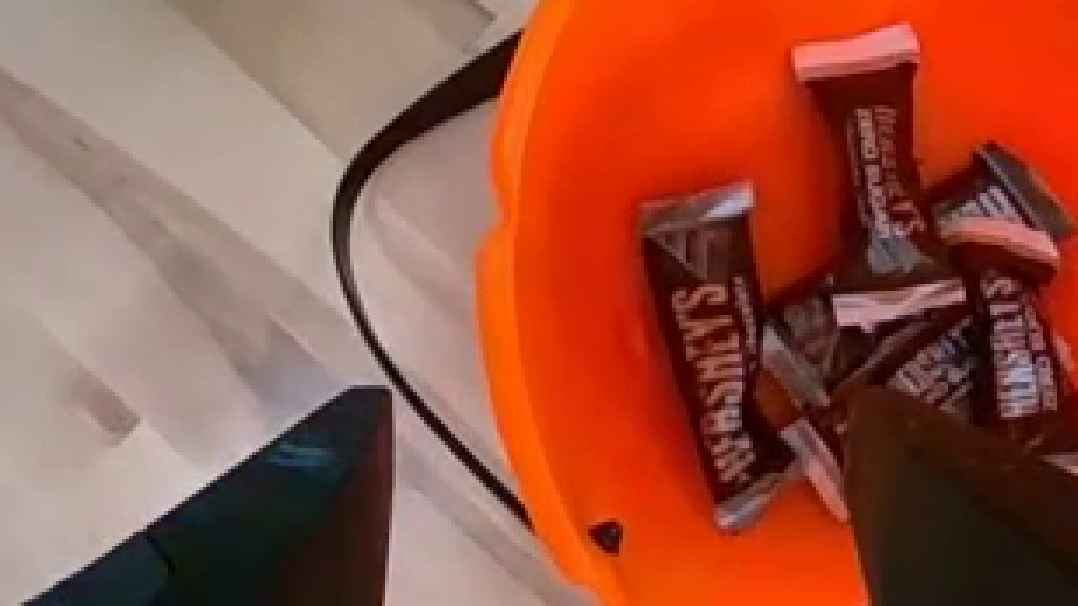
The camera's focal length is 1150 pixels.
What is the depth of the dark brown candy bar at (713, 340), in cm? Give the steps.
Real size ≈ 8.4 cm
Opposite edges: (693, 197), (741, 527)
Size in pixels = √((741 - 693)² + (527 - 197)²) = 333 px
Depth = focal length · real size / size in pixels = 1150 · 8.4 / 333 = 29.0 cm
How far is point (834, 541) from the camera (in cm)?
28.8
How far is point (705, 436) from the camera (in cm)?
28.5
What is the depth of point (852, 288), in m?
0.288
